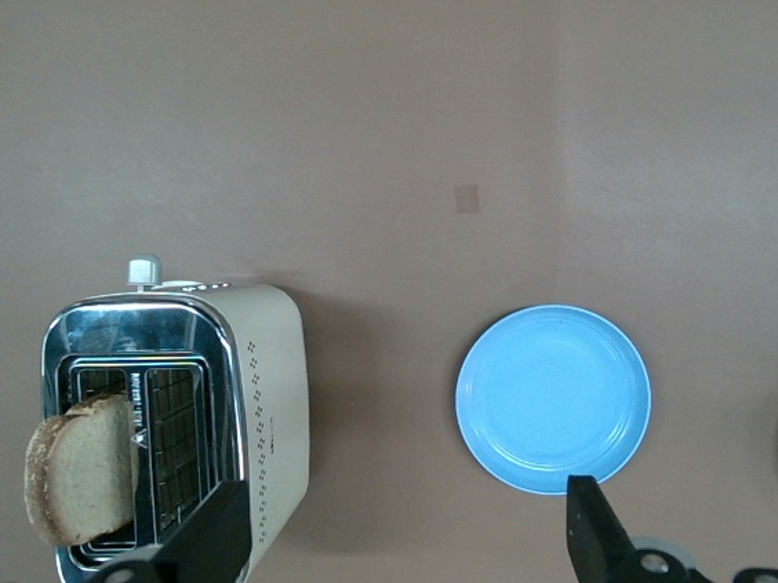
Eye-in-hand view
If you push the toaster sideways from its left side, as seen from the camera, does it move away from the gripper or toward the gripper?
Answer: toward the gripper
If this image is rotated 90 degrees clockwise, would the toaster end up above or below the gripper?
Answer: above
